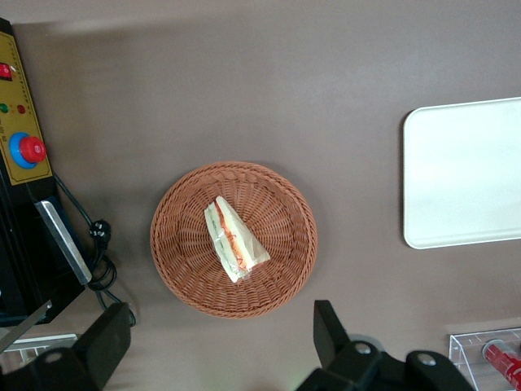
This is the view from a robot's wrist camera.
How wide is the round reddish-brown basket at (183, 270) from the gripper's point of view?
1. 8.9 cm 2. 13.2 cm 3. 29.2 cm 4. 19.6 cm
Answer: 3. 29.2 cm
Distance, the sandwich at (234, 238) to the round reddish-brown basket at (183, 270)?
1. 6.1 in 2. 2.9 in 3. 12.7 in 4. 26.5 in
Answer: 1. 6.1 in
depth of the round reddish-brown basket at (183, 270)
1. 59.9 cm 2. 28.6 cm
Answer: 1. 59.9 cm
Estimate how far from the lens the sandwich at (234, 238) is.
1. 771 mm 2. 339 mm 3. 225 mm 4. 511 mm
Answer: 4. 511 mm
